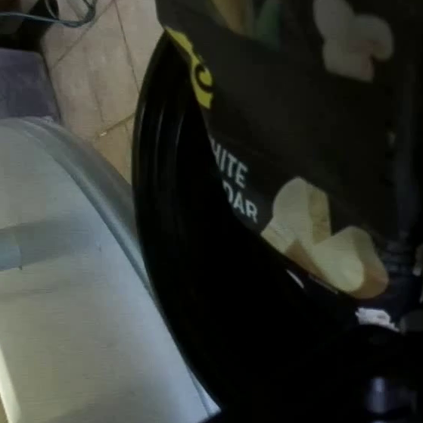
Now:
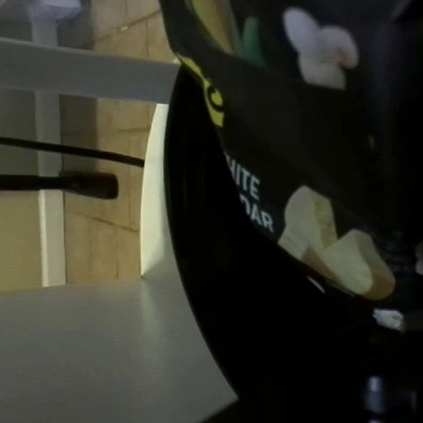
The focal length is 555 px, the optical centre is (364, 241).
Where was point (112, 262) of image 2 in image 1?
hidden
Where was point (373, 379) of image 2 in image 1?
on the gripper
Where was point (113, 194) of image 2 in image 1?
hidden
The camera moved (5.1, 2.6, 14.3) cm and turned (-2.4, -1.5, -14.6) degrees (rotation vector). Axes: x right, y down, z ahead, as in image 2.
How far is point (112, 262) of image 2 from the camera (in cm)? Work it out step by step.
Same point in image 1: hidden, so can't triangulate
Depth ~ 194.2 cm
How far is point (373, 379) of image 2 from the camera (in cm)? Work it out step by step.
Same point in image 1: it moves with the camera, so can't triangulate
Depth ~ 11.3 cm
